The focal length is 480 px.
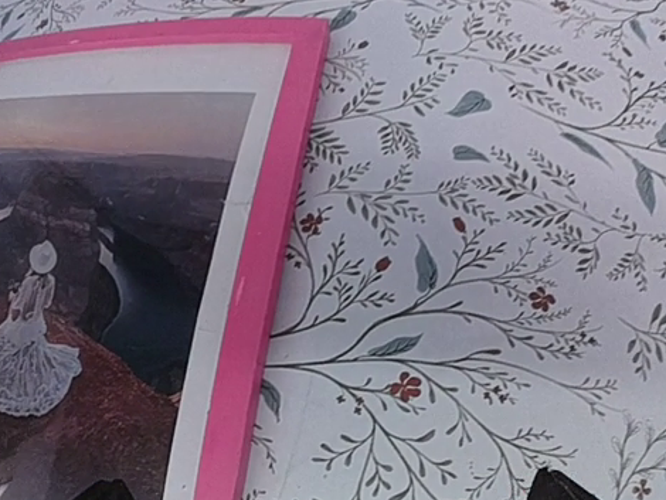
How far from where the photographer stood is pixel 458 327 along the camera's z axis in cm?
25.1

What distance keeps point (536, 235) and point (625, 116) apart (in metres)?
0.125

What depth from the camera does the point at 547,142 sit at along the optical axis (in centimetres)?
28.6

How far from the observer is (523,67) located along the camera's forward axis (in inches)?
12.14

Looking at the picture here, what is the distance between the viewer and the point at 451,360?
24.6cm

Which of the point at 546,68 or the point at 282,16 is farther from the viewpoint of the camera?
the point at 282,16

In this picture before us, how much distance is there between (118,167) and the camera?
0.297 meters

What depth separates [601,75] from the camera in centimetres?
30.3

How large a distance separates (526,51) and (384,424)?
27.1cm

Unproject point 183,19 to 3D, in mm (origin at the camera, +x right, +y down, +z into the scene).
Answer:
(-121, -190, 352)

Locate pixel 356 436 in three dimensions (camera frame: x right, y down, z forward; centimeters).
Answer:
(1.2, 9.6, 23.6)

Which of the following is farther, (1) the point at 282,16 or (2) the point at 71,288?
(1) the point at 282,16

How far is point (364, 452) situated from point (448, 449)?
0.142 ft

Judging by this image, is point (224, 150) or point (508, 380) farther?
point (224, 150)

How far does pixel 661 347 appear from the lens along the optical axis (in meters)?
0.236

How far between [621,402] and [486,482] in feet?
0.292

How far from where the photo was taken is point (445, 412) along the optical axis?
0.237 metres

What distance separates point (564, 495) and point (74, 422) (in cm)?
25.8

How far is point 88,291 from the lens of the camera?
26.7cm

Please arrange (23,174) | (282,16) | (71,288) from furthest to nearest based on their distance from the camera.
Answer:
(282,16) > (23,174) > (71,288)

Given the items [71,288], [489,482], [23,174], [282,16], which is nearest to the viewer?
[489,482]

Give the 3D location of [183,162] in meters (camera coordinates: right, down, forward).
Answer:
(-0.094, -0.056, 0.293)

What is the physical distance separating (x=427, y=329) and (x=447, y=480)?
0.081 meters
